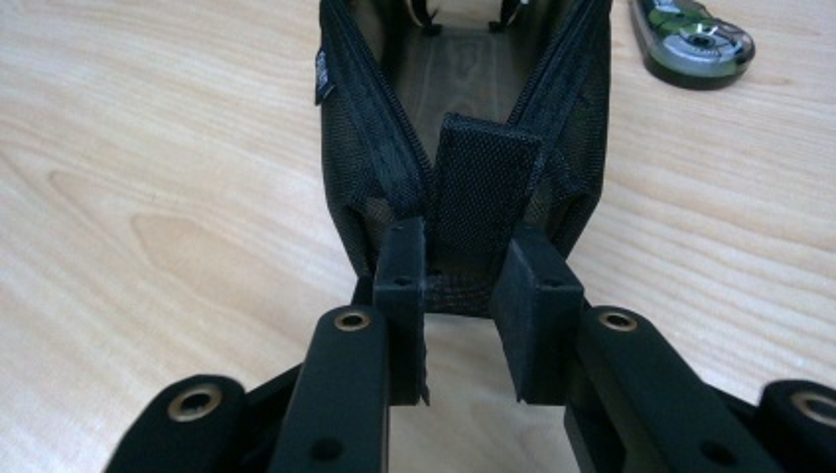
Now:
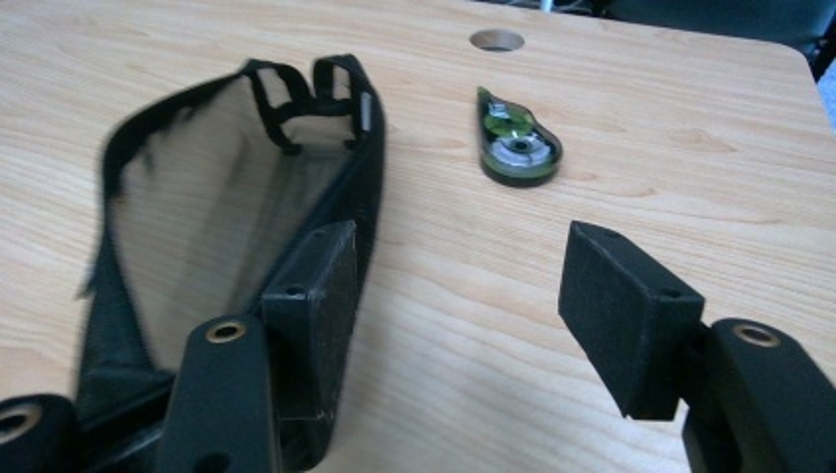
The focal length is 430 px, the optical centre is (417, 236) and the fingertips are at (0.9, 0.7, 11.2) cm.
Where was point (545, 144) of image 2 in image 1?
[730, 42]
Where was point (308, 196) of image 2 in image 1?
[468, 78]
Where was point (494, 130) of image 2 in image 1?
[664, 25]
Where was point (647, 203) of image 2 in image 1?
out of view
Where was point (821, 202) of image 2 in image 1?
out of view
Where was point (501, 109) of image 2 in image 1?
[670, 4]
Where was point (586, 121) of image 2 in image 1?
[766, 24]
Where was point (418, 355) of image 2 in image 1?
[608, 253]
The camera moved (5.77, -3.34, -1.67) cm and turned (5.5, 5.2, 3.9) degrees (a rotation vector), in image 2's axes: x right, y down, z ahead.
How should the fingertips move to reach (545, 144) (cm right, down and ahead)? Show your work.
In image 1: (730, 42)
Lens distortion: small
Corrected for the turn = (730, 42) rotated by (-5.5, -5.2, -3.9) degrees = (653, 82)
Disparity in x = 653 - 545 = 108 px
Pixels from centre = 653 - 417 = 236 px
Depth = (focal length * move right - pixels from centre * move ahead) / disparity = (430 * 5.77 - 236 * (-1.67)) / 108 = (2481.1 - (-394.12)) / 108 = 2875.22 / 108 = 26.6 cm
Right of the camera = (x - centre x) * depth / focal length = (545 - 417) * 26.6 / 430 = 7.9 cm
Down from the camera = (y - centre y) * depth / focal length = (144 - 236) * 26.6 / 430 = -5.7 cm
Offset = (right, down, depth) - fingertips = (7.9, -5.7, 26.6) - (0.9, 0.7, 11.2) = (7.0, -6.4, 15.4) cm
Between the fingers? no
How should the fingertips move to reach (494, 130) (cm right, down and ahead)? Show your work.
In image 1: (664, 25)
Lens distortion: small
Corrected for the turn = (664, 25) rotated by (-5.5, -5.2, -3.9) degrees = (594, 68)
Disparity in x = 594 - 494 = 100 px
Pixels from centre = 594 - 417 = 177 px
Depth = (focal length * move right - pixels from centre * move ahead) / disparity = (430 * 5.77 - 177 * (-1.67)) / 100 = (2481.1 - (-295.59)) / 100 = 2776.69 / 100 = 27.8 cm
Right of the camera = (x - centre x) * depth / focal length = (494 - 417) * 27.8 / 430 = 5.0 cm
Down from the camera = (y - centre y) * depth / focal length = (130 - 236) * 27.8 / 430 = -6.9 cm
Offset = (right, down, depth) - fingertips = (5.0, -6.9, 27.8) - (0.9, 0.7, 11.2) = (4.1, -7.6, 16.6) cm
Between the fingers? no
